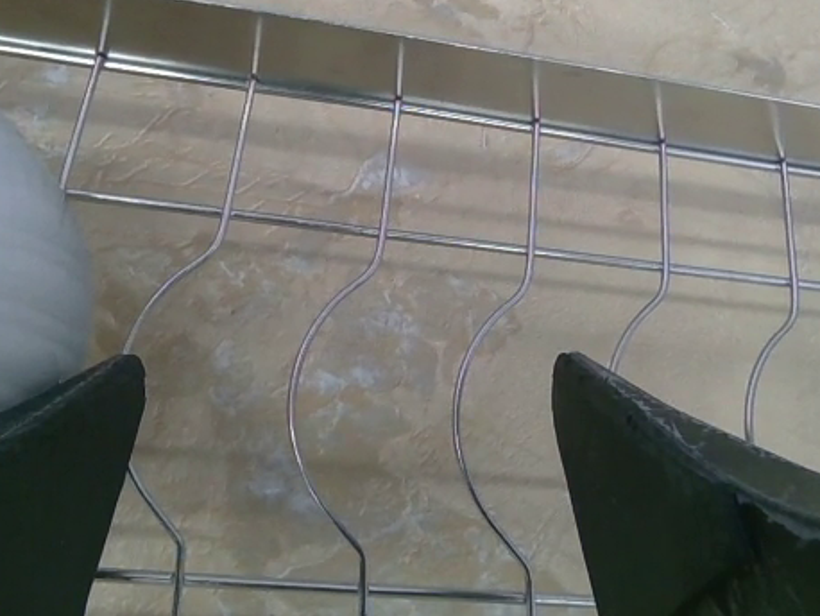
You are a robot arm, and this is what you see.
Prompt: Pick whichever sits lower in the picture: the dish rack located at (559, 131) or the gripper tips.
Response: The gripper tips

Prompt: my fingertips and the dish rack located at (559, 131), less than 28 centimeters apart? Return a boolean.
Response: True

